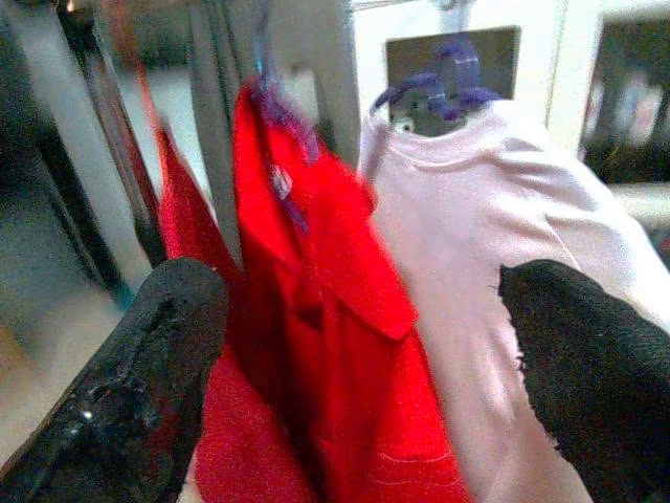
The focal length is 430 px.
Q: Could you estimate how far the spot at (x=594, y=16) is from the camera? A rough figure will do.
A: 26 inches.
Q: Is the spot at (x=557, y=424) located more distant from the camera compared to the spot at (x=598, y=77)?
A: No.
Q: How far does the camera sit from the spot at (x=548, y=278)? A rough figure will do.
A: 3 inches.
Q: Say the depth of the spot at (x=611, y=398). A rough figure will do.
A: 3 inches.
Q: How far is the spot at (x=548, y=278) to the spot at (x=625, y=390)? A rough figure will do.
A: 1 inch.
